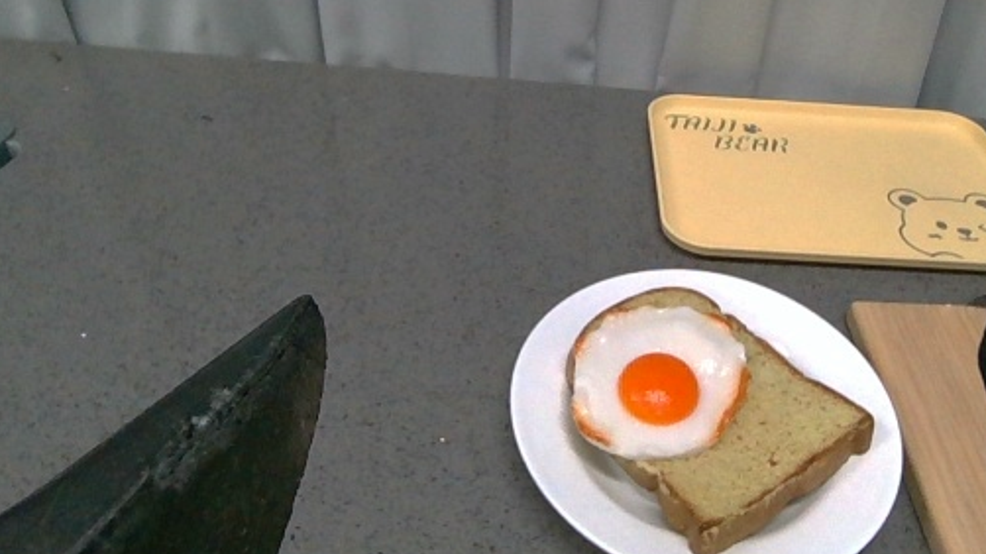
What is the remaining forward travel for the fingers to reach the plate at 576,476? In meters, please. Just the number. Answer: 0.175
